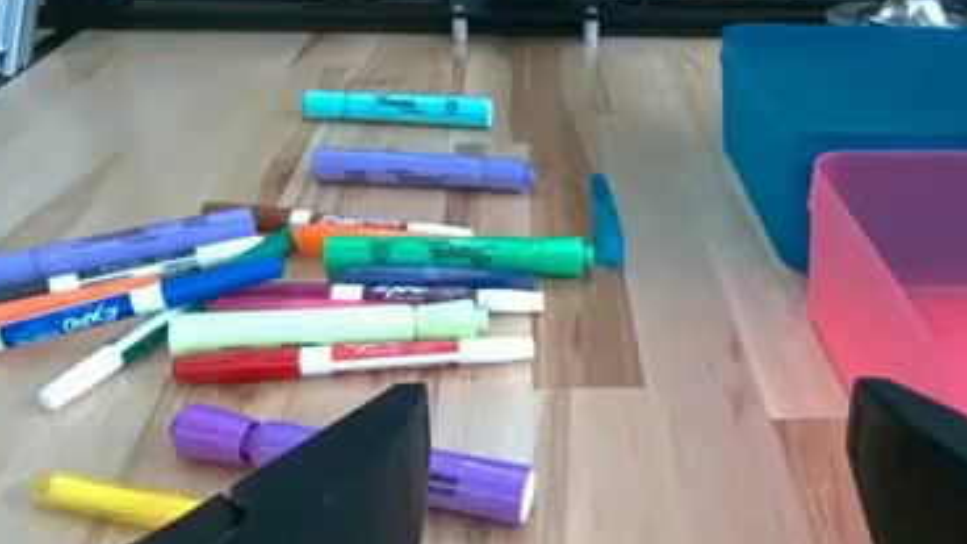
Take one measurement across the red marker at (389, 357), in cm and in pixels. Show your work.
Physical size ≈ 13.8 cm
Endpoints: (172, 370), (534, 349)
Size in the image = √((534 − 172)² + (370 − 349)²) = 363 px
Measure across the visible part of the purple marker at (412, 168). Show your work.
Physical size ≈ 12.2 cm
Endpoints: (311, 163), (534, 175)
Size in the image = √((534 − 311)² + (175 − 163)²) = 223 px
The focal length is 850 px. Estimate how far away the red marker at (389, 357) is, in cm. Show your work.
Distance from the camera = focal length × physical size / size in the image = 850 × 13.8 / 363 = 32.3 cm
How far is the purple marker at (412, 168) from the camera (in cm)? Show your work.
Distance from the camera = focal length × physical size / size in the image = 850 × 12.2 / 223 = 46.5 cm
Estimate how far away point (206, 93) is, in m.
0.575
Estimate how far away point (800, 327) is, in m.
0.367
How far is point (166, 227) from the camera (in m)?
0.389
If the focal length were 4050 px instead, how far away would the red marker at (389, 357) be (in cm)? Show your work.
Distance from the camera = focal length × physical size / size in the image = 4050 × 13.8 / 363 = 154.0 cm
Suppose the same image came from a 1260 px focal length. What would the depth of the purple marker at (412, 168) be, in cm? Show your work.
Distance from the camera = focal length × physical size / size in the image = 1260 × 12.2 / 223 = 68.9 cm
